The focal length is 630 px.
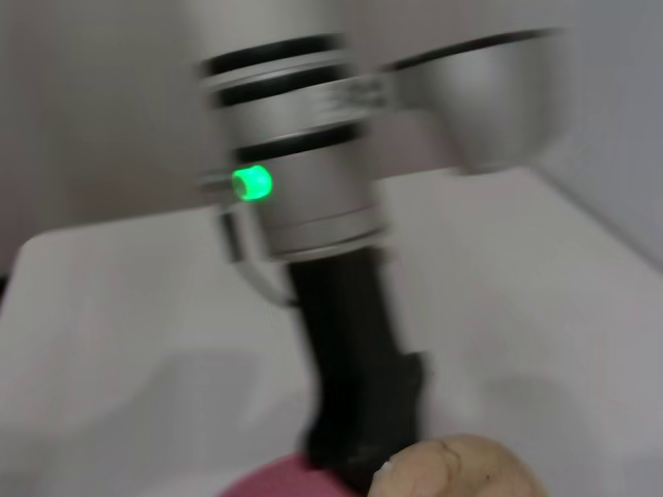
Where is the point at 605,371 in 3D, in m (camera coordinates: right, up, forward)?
(0.198, -0.090, 0.469)

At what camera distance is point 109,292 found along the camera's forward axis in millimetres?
597

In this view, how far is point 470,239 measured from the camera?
63.3 cm

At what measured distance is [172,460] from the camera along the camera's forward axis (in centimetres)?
42.5

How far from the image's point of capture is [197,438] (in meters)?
0.441

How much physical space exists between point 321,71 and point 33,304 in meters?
0.438

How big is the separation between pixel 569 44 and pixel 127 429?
1.673 feet

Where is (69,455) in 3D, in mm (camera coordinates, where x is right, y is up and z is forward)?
(-185, -141, 436)

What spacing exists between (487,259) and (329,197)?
0.351 m

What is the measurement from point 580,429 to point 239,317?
287mm

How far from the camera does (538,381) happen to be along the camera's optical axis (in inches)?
18.28

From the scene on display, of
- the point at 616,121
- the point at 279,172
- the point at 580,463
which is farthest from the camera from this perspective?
the point at 616,121

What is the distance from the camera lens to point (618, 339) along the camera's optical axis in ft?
1.635

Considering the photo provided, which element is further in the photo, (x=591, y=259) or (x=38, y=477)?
(x=591, y=259)

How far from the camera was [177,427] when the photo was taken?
450 mm

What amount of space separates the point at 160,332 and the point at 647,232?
43.7 centimetres

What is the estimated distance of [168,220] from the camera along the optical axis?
71.0 centimetres

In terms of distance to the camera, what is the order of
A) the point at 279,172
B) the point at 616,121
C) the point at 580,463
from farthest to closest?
1. the point at 616,121
2. the point at 580,463
3. the point at 279,172

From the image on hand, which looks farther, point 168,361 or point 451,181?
point 451,181

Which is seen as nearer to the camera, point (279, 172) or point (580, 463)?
point (279, 172)

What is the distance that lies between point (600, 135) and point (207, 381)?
16.43 inches

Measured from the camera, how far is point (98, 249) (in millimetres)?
664

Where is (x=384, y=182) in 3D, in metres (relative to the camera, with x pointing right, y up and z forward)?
(0.056, 0.081, 0.751)
